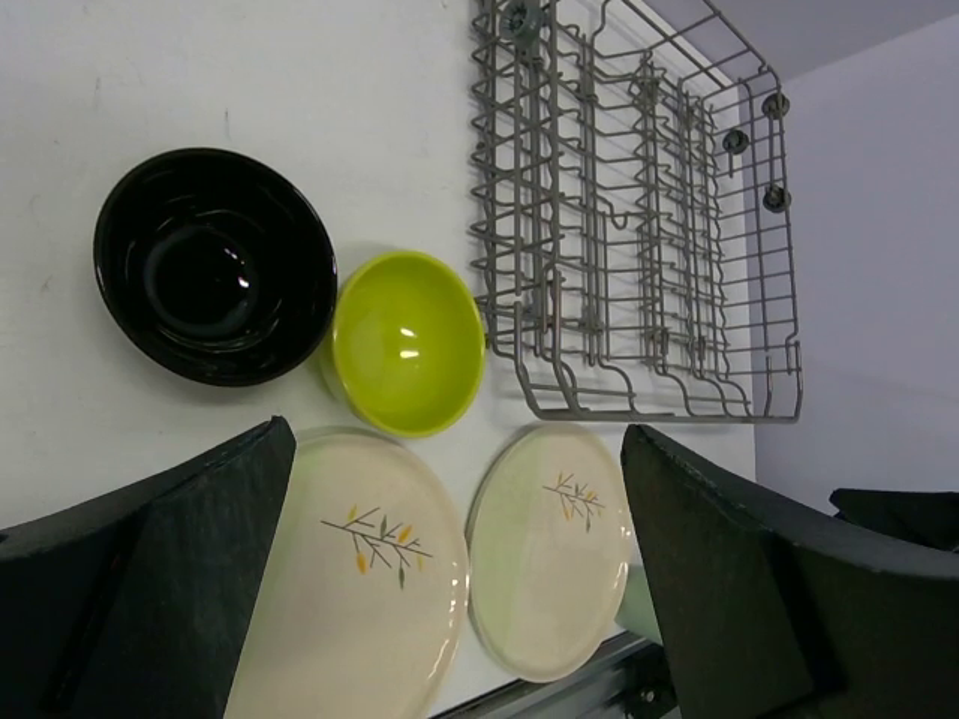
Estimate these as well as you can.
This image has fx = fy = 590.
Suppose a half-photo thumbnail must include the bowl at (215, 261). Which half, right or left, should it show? left
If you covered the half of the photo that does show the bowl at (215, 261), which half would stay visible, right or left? right
